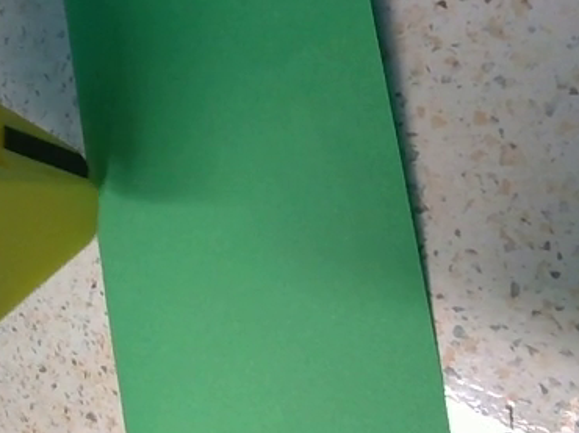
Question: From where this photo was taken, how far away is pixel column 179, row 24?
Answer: 16.9 cm

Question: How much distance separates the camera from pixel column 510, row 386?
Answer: 12.2 cm

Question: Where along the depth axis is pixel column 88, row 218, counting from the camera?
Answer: 15.7 cm

